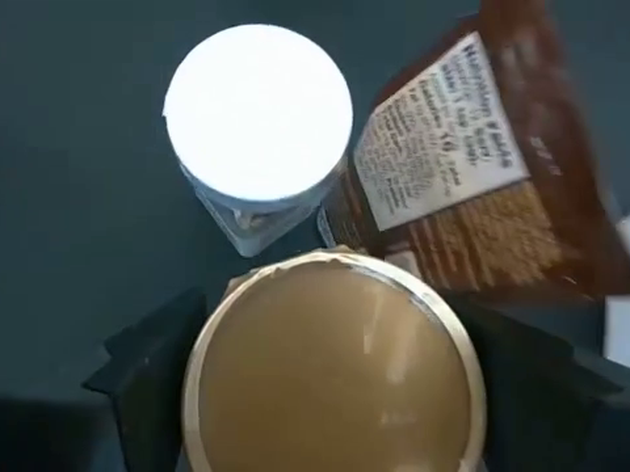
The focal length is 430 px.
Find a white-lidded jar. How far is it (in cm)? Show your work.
Pixel: (255, 119)
Opposite edges: (188, 178), (339, 68)
Size in the image = √((339 - 188)² + (178 - 68)²) = 187 px
True size ≈ 4.7 cm
Depth = focal length × true size / size in the image = 430 × 4.7 / 187 = 10.8 cm
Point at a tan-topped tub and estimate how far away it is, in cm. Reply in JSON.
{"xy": [332, 367], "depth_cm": 8.2}
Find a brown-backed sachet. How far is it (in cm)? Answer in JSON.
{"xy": [477, 172], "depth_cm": 11.8}
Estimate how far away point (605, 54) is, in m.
0.237
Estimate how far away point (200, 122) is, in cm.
10.2
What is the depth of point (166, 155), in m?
0.210
